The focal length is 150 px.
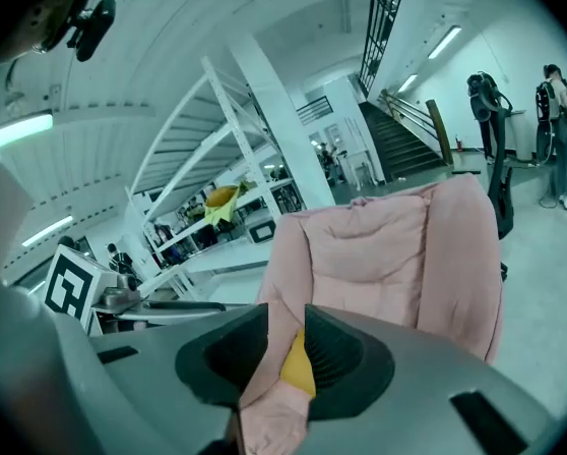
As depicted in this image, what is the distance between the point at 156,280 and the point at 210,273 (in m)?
1.170

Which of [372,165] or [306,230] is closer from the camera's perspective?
[306,230]

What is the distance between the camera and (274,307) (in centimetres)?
48.1

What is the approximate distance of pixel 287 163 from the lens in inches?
46.02

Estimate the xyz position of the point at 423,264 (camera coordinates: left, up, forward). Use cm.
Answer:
(-32.2, -8.3, 27.2)

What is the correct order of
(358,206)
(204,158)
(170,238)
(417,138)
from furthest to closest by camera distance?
(417,138) → (170,238) → (204,158) → (358,206)

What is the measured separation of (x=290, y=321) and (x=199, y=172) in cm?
133.2

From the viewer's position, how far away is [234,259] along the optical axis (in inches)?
49.54

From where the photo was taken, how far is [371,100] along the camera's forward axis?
3.337m

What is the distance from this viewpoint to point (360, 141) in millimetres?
2652

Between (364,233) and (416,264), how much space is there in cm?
14.7

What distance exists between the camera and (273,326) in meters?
0.444

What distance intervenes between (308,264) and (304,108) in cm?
640.6

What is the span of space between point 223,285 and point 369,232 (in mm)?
1985

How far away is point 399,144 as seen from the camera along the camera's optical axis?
96.76 inches

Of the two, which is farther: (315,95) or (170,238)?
(315,95)

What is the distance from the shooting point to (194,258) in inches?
75.71

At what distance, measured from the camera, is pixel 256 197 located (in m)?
0.883

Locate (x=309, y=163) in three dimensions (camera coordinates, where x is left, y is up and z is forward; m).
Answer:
(-0.197, 0.495, 1.125)

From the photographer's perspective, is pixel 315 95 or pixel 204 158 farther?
pixel 315 95

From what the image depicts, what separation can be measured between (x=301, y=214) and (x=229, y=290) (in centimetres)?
155.8

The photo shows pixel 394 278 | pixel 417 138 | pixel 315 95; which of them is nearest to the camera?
pixel 394 278

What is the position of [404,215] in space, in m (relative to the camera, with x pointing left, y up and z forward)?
(-0.278, 0.030, 0.295)
